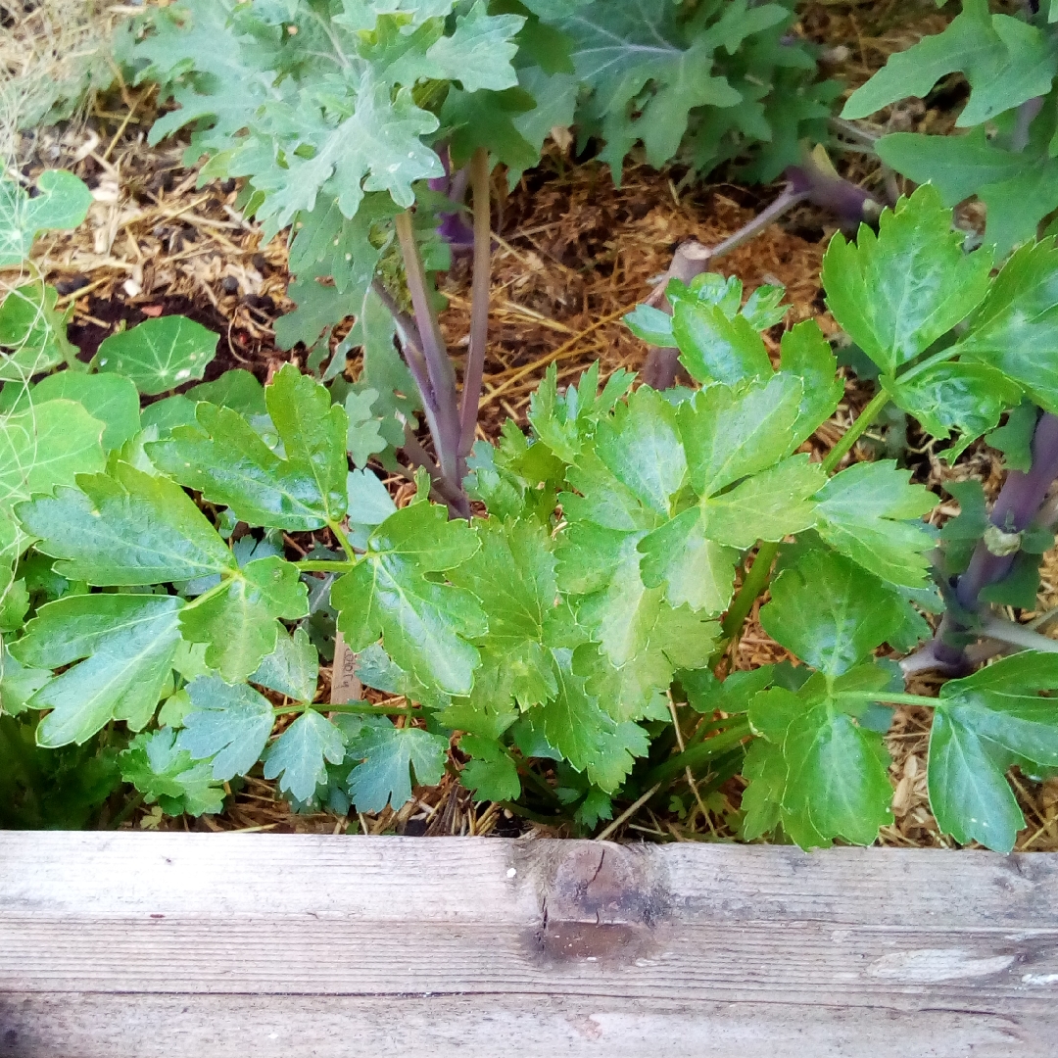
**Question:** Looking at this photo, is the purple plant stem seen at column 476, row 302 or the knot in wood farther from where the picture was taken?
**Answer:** purple plant stem

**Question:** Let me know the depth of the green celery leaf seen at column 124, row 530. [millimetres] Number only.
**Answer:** 380

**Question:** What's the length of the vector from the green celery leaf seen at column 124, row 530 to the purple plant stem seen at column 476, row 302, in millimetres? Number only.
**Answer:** 281

